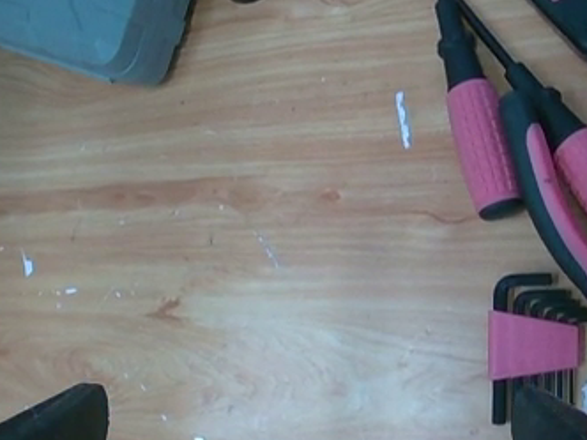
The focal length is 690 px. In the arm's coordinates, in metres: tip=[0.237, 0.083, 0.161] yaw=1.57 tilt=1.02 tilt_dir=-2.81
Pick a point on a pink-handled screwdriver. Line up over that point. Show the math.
Pink-handled screwdriver: at (472, 98)
Spot straight below the gripper: (486, 384)
Offset right in the picture ≈ 0.001 m
Offset up in the picture ≈ 0.113 m
Picture right, in the arm's axes = (cos(yaw), sin(yaw)) = (cos(1.57), sin(1.57)) = (0.001, 1.000)
Picture up, in the arm's axes = (-sin(yaw), cos(yaw)) = (-1.000, 0.001)
Move = offset right * picture right + offset up * picture up = 0.001 * (0.001, 1.000) + 0.113 * (-1.000, 0.001) = (-0.113, 0.001) m
Target = tip + move = (0.237, 0.083) + (-0.113, 0.001) = (0.124, 0.084) m
Distance to move = sqrt((-0.113)^2 + 0.001^2) = 0.113 m
Already lined up (within 0.02 m)? 0.113 >= 0.02, so no
